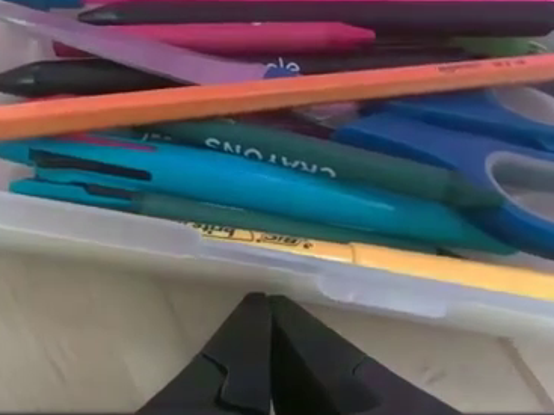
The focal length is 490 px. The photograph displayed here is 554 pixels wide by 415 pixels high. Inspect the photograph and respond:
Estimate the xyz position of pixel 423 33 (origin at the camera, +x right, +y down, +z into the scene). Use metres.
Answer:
(0.033, -0.040, 0.120)

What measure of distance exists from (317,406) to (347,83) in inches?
2.57

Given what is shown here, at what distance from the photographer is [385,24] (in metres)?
0.12

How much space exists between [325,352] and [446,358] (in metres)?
0.06

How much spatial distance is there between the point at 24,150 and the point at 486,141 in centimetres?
9.8

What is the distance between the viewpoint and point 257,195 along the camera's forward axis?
101 mm

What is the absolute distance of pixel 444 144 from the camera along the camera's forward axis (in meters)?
0.11

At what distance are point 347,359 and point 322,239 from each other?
3.5cm

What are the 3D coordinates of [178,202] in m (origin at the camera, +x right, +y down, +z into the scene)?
(-0.021, -0.001, 0.102)

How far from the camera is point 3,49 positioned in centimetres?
12.5

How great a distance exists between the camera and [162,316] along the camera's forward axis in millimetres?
109

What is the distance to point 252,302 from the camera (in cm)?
9.8

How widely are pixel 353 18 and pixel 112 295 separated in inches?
3.29

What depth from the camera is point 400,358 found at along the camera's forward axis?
12.1cm

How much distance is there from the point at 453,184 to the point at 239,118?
0.151ft

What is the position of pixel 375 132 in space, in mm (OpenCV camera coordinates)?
(20, -16, 108)

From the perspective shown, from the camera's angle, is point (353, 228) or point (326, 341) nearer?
point (326, 341)

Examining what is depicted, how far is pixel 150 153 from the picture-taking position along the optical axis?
9.8 cm

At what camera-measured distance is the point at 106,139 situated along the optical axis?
0.10 metres

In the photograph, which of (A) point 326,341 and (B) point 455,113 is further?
(B) point 455,113
